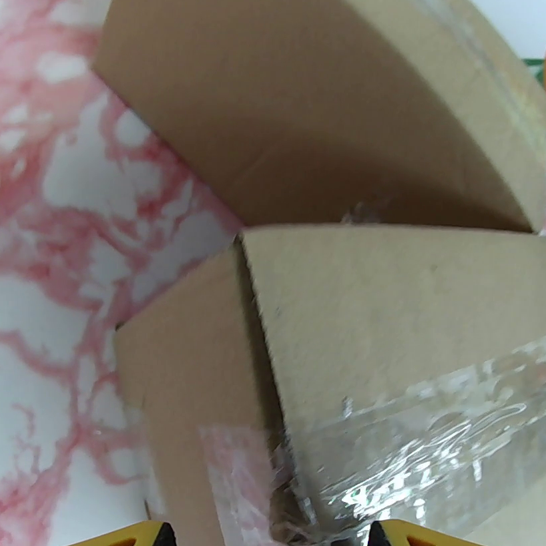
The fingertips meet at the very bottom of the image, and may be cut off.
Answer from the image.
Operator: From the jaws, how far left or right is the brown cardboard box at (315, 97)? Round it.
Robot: 0.03 meters to the right
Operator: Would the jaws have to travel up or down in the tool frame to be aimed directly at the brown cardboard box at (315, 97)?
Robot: up
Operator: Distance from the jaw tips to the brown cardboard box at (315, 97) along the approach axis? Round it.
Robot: approx. 0.14 meters
